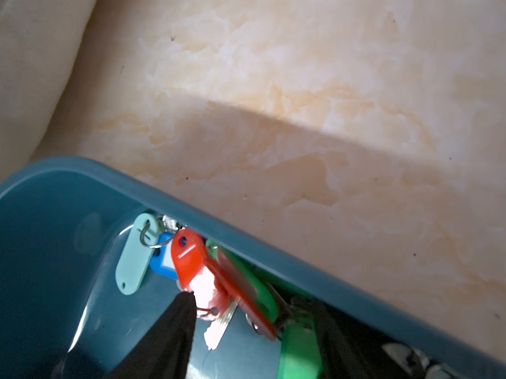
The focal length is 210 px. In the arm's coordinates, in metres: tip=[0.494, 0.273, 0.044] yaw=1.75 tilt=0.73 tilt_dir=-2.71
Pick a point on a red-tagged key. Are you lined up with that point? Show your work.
Red-tagged key: pixel (196, 278)
Spot straight below the gripper: (256, 303)
Offset right in the image: about -0.031 m
Offset up in the image: about 0.009 m
Image right, in the arm's axes = (cos(yaw), sin(yaw)) = (cos(1.75), sin(1.75)) = (-0.178, 0.984)
Image up, in the arm's axes = (-sin(yaw), cos(yaw)) = (-0.984, -0.178)
Move = offset right * image right + offset up * image up = -0.031 * (-0.178, 0.984) + 0.009 * (-0.984, -0.178) = (-0.003, -0.032) m
Target = tip + move = (0.494, 0.273) + (-0.003, -0.032) = (0.491, 0.241) m
Length of the move = sqrt((-0.003)^2 + (-0.032)^2) = 0.032 m
Lined up (within 0.02 m)? 0.032 >= 0.02, so no
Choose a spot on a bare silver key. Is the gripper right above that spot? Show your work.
Bare silver key: pixel (217, 328)
Spot straight below the gripper: (256, 303)
Offset right in the image: about -0.026 m
Offset up in the image: about -0.018 m
Image right, in the arm's axes = (cos(yaw), sin(yaw)) = (cos(1.75), sin(1.75)) = (-0.178, 0.984)
Image up, in the arm's axes = (-sin(yaw), cos(yaw)) = (-0.984, -0.178)
Move = offset right * image right + offset up * image up = -0.026 * (-0.178, 0.984) + (-0.018) * (-0.984, -0.178) = (0.022, -0.022) m
Target = tip + move = (0.494, 0.273) + (0.022, -0.022) = (0.516, 0.251) m
Length of the move = sqrt(0.022^2 + (-0.022)^2) = 0.031 m
Lined up (within 0.02 m)? 0.031 >= 0.02, so no
